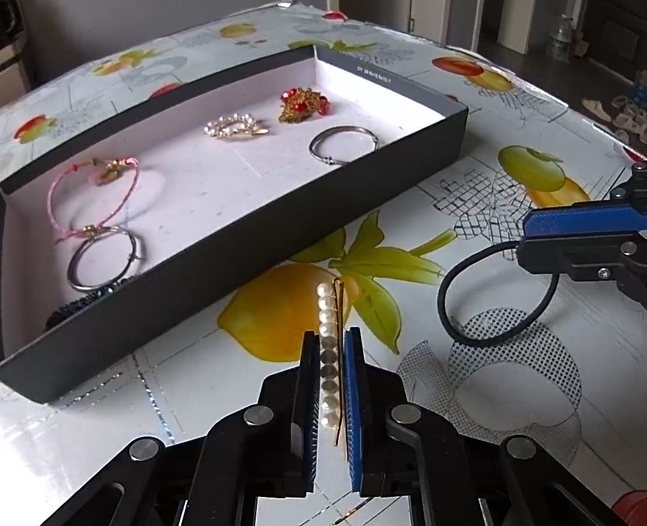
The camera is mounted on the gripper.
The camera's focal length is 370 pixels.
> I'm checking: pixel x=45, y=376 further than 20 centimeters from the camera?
No
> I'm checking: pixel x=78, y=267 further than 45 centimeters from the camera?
No
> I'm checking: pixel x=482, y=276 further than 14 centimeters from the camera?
Yes
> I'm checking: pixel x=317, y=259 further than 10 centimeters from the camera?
Yes
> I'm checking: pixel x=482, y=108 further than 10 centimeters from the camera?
Yes
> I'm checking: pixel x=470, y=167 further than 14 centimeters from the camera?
Yes
